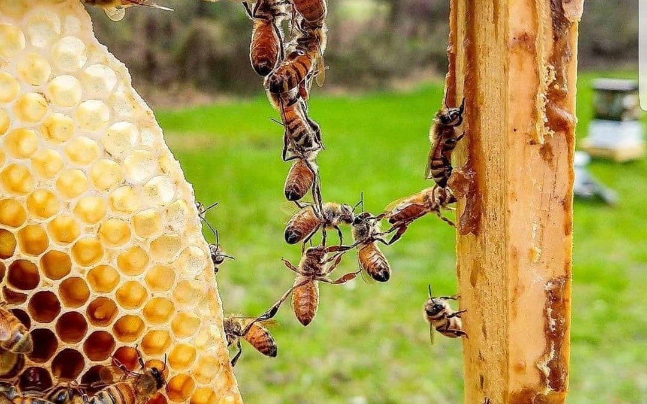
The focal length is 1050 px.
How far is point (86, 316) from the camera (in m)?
0.142
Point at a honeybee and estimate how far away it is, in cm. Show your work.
Pixel: (311, 281)
Endpoints: (265, 319), (339, 245)
Size in the image = √((339 - 265)² + (319 - 245)²) = 105 px
Real size ≈ 1.8 cm
Depth = focal length · real size / size in the image = 1050 · 1.8 / 105 = 18.0 cm
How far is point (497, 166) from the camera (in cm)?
14.2
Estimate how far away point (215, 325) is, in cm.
14.6
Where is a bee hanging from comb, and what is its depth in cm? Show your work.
Pixel: (444, 144)
Endpoints: (436, 184), (463, 98)
Size in the image = √((463 - 436)² + (184 - 98)²) = 90 px
Real size ≈ 1.3 cm
Depth = focal length · real size / size in the image = 1050 · 1.3 / 90 = 15.2 cm
